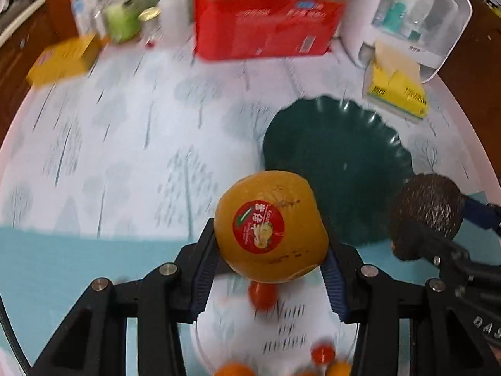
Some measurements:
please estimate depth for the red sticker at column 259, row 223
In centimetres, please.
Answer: 9.0 cm
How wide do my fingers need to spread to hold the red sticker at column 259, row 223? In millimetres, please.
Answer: 21 mm
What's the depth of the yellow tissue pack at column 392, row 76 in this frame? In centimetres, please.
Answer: 37.9 cm
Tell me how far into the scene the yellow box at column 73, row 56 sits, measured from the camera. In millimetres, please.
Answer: 341 mm
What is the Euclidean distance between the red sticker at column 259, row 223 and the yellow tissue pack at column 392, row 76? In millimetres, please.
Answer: 420 mm
